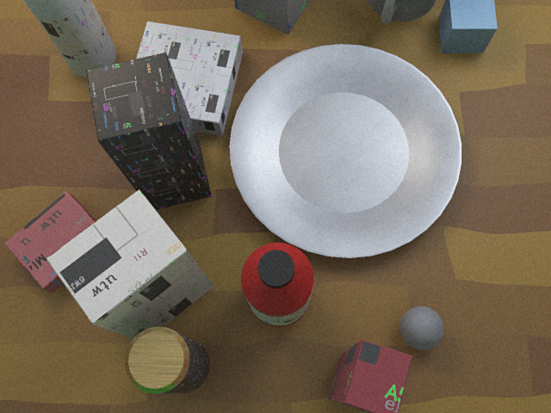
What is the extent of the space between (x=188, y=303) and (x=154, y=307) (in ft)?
0.264

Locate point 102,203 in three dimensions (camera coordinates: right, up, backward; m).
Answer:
(-0.194, 0.003, -0.657)

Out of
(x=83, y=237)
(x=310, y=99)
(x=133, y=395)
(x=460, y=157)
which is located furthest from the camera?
(x=310, y=99)

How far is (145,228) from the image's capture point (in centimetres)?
47.1

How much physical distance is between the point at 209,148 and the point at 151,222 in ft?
0.715

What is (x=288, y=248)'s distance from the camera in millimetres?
521

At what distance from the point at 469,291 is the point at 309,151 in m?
0.229

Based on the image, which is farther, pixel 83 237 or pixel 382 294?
pixel 382 294

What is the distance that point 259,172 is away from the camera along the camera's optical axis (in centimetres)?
65.1

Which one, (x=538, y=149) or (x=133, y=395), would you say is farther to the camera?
(x=538, y=149)

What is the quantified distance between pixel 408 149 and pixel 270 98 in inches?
6.57

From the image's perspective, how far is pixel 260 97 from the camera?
0.673m

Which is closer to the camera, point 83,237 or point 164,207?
point 83,237

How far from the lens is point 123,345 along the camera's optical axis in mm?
610

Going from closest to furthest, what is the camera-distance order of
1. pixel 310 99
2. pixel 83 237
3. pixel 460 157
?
pixel 83 237 < pixel 460 157 < pixel 310 99

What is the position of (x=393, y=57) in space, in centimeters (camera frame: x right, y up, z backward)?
(13.6, 17.3, -68.0)

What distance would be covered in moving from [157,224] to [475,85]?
1.393 ft

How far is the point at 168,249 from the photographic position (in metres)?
0.466

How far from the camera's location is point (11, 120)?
691mm

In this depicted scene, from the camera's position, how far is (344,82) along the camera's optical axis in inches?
27.03

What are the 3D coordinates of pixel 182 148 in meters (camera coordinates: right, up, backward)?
(-0.083, 0.051, -0.520)

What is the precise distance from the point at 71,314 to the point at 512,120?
1.757 feet

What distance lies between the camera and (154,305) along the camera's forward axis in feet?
1.730
